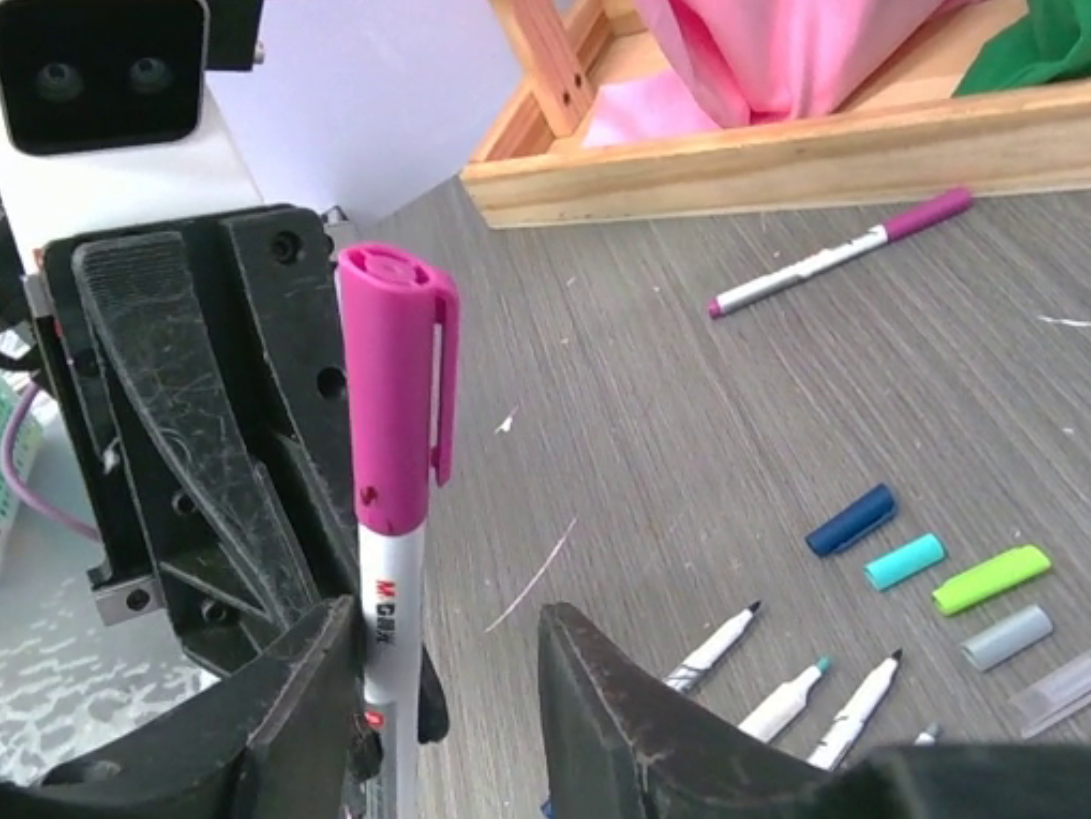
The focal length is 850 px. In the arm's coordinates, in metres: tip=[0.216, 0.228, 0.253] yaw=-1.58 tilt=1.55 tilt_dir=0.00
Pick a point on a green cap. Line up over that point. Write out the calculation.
Green cap: pixel (1019, 564)
Where the gripper would land: (445, 616)
Offset right in the image ≈ 0.135 m
Offset up in the image ≈ 0.109 m
Image right, in the arm's axes = (cos(yaw), sin(yaw)) = (cos(-1.58), sin(-1.58)) = (-0.009, -1.000)
Image up, in the arm's axes = (-sin(yaw), cos(yaw)) = (1.000, -0.009)
Move = offset right * image right + offset up * image up = 0.135 * (-0.009, -1.000) + 0.109 * (1.000, -0.009) = (0.108, -0.136) m
Goal = tip + move = (0.216, 0.228) + (0.108, -0.136) = (0.324, 0.092) m
Length of the move = sqrt(0.108^2 + (-0.136)^2) = 0.174 m
Lined up before moving (within 0.02 m)? 0.174 >= 0.02, so no
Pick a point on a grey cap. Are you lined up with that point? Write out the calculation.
Grey cap: pixel (1029, 624)
Where the gripper would land: (445, 616)
Offset right in the image ≈ 0.129 m
Offset up in the image ≈ 0.084 m
Image right, in the arm's axes = (cos(yaw), sin(yaw)) = (cos(-1.58), sin(-1.58)) = (-0.009, -1.000)
Image up, in the arm's axes = (-sin(yaw), cos(yaw)) = (1.000, -0.009)
Move = offset right * image right + offset up * image up = 0.129 * (-0.009, -1.000) + 0.084 * (1.000, -0.009) = (0.083, -0.130) m
Goal = tip + move = (0.216, 0.228) + (0.083, -0.130) = (0.299, 0.098) m
Length of the move = sqrt(0.083^2 + (-0.130)^2) = 0.154 m
Lined up (within 0.02 m)? 0.154 >= 0.02, so no
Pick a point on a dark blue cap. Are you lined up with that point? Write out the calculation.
Dark blue cap: pixel (871, 511)
Where the gripper would land: (445, 616)
Offset right in the image ≈ 0.093 m
Offset up in the image ≈ 0.153 m
Image right, in the arm's axes = (cos(yaw), sin(yaw)) = (cos(-1.58), sin(-1.58)) = (-0.009, -1.000)
Image up, in the arm's axes = (-sin(yaw), cos(yaw)) = (1.000, -0.009)
Move = offset right * image right + offset up * image up = 0.093 * (-0.009, -1.000) + 0.153 * (1.000, -0.009) = (0.152, -0.094) m
Goal = tip + move = (0.216, 0.228) + (0.152, -0.094) = (0.368, 0.134) m
Length of the move = sqrt(0.152^2 + (-0.094)^2) = 0.179 m
Lined up (within 0.02 m)? 0.179 >= 0.02, so no
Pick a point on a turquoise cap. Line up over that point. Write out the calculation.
Turquoise cap: pixel (924, 549)
Where the gripper would land: (445, 616)
Offset right in the image ≈ 0.107 m
Offset up in the image ≈ 0.128 m
Image right, in the arm's axes = (cos(yaw), sin(yaw)) = (cos(-1.58), sin(-1.58)) = (-0.009, -1.000)
Image up, in the arm's axes = (-sin(yaw), cos(yaw)) = (1.000, -0.009)
Move = offset right * image right + offset up * image up = 0.107 * (-0.009, -1.000) + 0.128 * (1.000, -0.009) = (0.127, -0.108) m
Goal = tip + move = (0.216, 0.228) + (0.127, -0.108) = (0.343, 0.120) m
Length of the move = sqrt(0.127^2 + (-0.108)^2) = 0.167 m
Lined up before moving (within 0.02 m)? 0.167 >= 0.02, so no
